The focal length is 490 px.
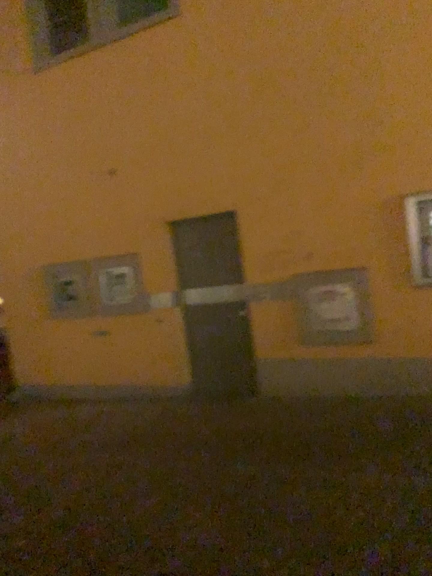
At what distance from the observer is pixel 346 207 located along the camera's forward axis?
4.54m

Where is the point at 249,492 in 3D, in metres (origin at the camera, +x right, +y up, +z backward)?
(0.23, -1.38, -3.18)

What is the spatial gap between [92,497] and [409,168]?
3.69 meters

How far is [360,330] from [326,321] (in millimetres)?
328

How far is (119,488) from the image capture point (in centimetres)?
354

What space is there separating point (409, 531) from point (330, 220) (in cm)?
280

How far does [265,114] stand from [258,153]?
369mm

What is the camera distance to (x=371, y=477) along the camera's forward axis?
124 inches

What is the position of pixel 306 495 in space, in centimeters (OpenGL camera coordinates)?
(57, -133, -304)

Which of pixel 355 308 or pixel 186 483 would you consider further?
pixel 355 308

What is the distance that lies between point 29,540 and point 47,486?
808 millimetres

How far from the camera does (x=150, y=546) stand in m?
2.72

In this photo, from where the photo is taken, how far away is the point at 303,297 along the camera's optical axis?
4.82 m

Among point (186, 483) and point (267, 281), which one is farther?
point (267, 281)

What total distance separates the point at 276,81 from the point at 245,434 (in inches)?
131

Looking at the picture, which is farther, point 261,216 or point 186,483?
point 261,216

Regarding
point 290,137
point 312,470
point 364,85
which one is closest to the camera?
point 312,470

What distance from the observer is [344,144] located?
4480mm

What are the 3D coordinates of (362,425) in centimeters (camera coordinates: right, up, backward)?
(121, -118, -399)

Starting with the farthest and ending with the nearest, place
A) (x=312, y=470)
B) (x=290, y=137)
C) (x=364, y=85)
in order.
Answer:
(x=290, y=137) → (x=364, y=85) → (x=312, y=470)

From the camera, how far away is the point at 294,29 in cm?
457

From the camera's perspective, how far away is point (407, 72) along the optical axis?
417cm

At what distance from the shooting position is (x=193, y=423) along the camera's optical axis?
4.74 meters
